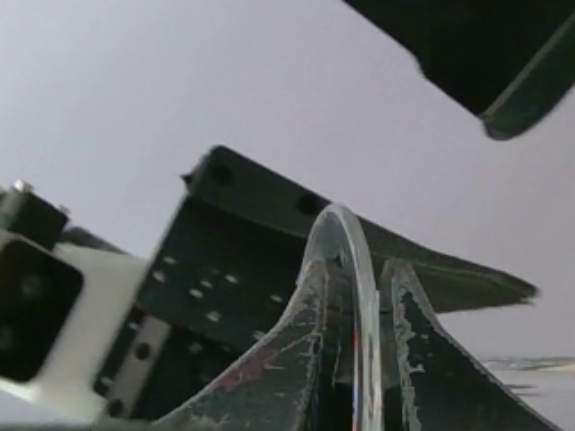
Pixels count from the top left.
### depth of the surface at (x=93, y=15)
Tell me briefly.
From the viewpoint of this photo, the surface at (x=93, y=15) is 75.8 centimetres away.

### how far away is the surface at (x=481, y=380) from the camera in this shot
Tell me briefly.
In this image, the depth of the surface at (x=481, y=380) is roughly 8.7 centimetres.

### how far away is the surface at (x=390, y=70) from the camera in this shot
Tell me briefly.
The depth of the surface at (x=390, y=70) is 76.9 centimetres.

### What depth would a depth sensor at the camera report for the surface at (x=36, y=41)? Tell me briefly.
The surface at (x=36, y=41) has a depth from the camera of 76.2 centimetres.

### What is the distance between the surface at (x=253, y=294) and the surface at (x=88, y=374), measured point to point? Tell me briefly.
The Euclidean distance from the surface at (x=253, y=294) to the surface at (x=88, y=374) measures 6.1 centimetres.

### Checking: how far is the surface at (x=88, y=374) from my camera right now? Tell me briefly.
The surface at (x=88, y=374) has a depth from the camera of 27.1 centimetres.

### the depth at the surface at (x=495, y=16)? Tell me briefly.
In camera coordinates, the surface at (x=495, y=16) has a depth of 27.8 centimetres.

